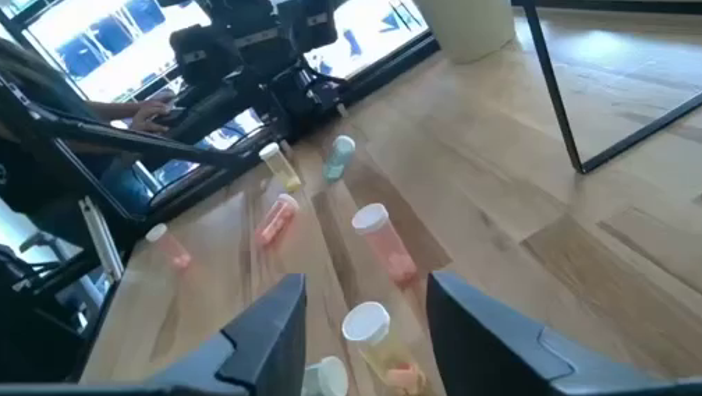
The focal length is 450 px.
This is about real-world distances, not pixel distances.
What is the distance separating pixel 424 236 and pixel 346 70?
530mm

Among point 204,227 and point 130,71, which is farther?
point 130,71

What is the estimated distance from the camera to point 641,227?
0.285 meters

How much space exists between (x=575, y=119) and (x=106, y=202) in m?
0.686

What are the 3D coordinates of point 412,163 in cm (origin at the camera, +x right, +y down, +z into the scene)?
(6.7, -3.7, 49.6)

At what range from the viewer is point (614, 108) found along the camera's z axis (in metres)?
0.397

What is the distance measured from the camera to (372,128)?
0.639m

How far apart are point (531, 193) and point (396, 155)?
0.196 meters

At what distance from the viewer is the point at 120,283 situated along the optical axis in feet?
2.134

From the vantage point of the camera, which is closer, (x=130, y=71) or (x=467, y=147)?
(x=467, y=147)

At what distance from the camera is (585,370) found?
0.206 feet

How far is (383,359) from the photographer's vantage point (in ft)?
0.822

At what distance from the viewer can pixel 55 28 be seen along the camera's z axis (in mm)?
3289

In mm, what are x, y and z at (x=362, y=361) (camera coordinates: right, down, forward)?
(8, 113, 307)

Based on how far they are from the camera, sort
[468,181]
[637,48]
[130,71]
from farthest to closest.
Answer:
1. [130,71]
2. [637,48]
3. [468,181]

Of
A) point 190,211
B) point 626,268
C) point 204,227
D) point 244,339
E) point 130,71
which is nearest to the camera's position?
point 244,339

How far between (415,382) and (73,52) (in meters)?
3.987

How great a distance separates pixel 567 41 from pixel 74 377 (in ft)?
2.263

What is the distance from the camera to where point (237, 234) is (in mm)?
580

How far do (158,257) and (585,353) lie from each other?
0.681 meters

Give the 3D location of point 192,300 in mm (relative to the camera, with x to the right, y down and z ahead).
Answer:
(-179, 116, 497)

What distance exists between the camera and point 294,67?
0.711 m

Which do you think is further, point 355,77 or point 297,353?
point 355,77
